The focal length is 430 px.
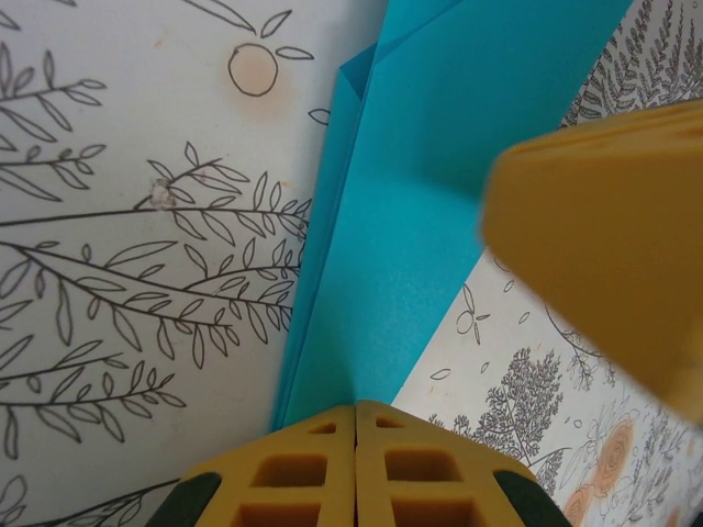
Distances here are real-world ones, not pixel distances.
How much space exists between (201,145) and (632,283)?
0.205 feet

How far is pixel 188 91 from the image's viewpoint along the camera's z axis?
0.063m

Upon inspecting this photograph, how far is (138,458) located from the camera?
6.9 cm

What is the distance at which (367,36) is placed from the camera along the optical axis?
80mm

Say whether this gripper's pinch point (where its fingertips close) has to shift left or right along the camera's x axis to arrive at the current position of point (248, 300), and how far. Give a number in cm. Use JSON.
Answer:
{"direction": "left", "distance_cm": 1.9}

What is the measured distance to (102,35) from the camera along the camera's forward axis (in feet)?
0.183

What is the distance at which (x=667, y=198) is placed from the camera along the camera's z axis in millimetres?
49

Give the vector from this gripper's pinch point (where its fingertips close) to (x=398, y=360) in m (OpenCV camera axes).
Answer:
(0.010, -0.013, 0.005)

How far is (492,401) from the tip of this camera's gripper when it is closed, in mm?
57

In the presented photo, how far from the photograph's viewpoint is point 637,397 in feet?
0.704

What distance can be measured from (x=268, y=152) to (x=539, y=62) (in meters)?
0.068

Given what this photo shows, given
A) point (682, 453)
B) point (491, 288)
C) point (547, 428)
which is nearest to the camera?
point (491, 288)

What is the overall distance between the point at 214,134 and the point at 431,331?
6.5 centimetres

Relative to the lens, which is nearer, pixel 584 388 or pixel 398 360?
pixel 398 360

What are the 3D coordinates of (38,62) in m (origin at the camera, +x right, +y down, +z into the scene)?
(-0.038, -0.025, 0.052)

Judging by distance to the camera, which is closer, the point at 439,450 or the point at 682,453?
the point at 439,450

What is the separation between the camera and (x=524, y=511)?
0.053m

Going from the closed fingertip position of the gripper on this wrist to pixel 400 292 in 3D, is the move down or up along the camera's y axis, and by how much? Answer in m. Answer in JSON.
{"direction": "up", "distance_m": 0.029}

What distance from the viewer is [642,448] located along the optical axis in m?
0.236

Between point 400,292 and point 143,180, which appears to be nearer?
point 143,180

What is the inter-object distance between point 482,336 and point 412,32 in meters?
0.080

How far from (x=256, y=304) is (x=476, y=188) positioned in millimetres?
53

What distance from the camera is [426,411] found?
112mm

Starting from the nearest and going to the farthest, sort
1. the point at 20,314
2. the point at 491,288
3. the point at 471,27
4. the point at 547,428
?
the point at 20,314 < the point at 471,27 < the point at 491,288 < the point at 547,428

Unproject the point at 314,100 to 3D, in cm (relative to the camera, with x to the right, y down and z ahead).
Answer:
(-0.6, -2.9, 7.6)

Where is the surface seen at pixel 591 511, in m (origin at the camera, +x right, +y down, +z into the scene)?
(0.117, 0.118, 0.205)

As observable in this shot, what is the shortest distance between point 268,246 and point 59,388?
0.037m
